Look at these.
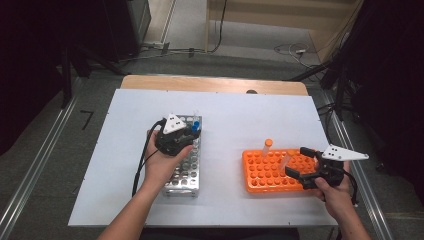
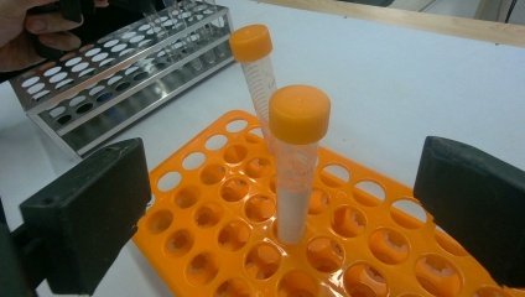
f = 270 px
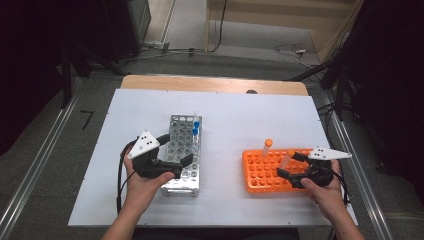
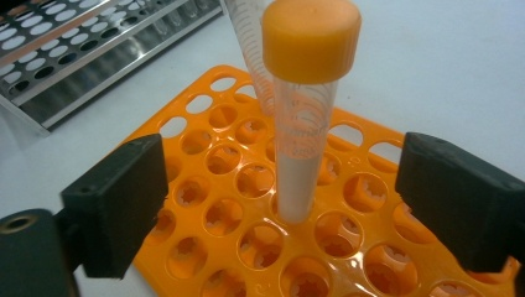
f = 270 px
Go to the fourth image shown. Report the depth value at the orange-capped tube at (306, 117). 6.4 cm.
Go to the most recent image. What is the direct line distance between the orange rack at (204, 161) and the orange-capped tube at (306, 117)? 8.9 cm.
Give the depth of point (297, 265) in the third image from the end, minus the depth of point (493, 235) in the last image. 7.1 cm.
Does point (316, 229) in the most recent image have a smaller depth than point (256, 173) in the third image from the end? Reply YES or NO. YES.
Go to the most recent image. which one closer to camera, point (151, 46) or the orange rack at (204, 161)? The orange rack at (204, 161).
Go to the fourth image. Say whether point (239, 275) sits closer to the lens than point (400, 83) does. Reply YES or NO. YES.
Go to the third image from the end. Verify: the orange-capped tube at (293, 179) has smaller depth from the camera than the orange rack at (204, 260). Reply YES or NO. YES.
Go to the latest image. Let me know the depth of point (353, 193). 12.3 cm.
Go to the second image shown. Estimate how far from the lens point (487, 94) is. 25.7 cm.
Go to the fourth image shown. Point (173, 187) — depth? 13.6 cm.
